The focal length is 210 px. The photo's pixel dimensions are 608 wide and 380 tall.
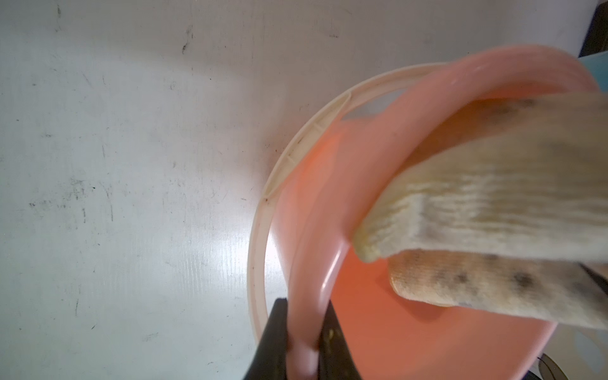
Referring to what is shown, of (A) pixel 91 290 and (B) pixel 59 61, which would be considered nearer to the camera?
(B) pixel 59 61

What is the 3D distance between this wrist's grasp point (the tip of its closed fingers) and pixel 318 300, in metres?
0.027

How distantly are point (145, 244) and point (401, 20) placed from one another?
39.6 centimetres

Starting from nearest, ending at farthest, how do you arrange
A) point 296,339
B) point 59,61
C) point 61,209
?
point 296,339, point 59,61, point 61,209

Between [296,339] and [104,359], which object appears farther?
[104,359]

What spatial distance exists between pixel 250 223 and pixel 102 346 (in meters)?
0.205

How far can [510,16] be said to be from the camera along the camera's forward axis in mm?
329

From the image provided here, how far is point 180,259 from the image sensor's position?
0.804ft

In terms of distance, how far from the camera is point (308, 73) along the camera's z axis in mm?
248

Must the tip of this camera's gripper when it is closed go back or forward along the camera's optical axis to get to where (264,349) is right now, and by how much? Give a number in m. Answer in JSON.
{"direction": "back", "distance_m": 0.034}

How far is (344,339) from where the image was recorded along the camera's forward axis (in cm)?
6.8

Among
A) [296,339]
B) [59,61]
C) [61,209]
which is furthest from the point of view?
[61,209]

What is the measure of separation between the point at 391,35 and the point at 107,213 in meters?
0.379

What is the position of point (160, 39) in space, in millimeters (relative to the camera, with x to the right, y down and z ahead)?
(-133, -131, 198)

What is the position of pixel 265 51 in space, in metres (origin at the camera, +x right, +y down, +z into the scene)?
(-0.041, -0.138, 0.228)

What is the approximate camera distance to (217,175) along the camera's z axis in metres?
0.239

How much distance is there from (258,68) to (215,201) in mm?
146

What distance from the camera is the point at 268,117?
24.3 centimetres

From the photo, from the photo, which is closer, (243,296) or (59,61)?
(59,61)

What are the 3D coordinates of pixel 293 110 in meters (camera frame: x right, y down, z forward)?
(-0.011, -0.086, 0.251)

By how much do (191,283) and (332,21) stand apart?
13.13 inches

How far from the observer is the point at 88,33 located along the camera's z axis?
0.182 m

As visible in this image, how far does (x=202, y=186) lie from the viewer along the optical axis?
0.236 metres

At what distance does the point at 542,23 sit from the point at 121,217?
666 millimetres

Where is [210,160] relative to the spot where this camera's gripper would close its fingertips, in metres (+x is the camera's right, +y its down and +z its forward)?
(-0.102, -0.080, 0.138)

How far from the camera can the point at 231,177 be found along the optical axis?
0.800ft

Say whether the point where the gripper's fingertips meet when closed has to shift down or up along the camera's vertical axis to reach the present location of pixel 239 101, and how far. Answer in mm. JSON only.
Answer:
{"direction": "up", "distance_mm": 139}
